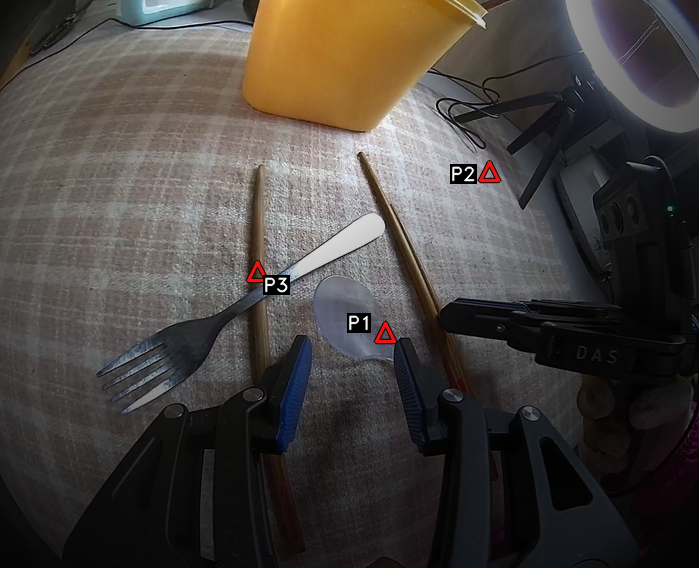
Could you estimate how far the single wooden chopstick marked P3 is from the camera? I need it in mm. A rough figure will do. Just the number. 127
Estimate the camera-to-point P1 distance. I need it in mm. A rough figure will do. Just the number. 149
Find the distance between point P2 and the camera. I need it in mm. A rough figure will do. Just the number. 288
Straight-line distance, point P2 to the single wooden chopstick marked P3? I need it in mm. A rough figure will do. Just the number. 303
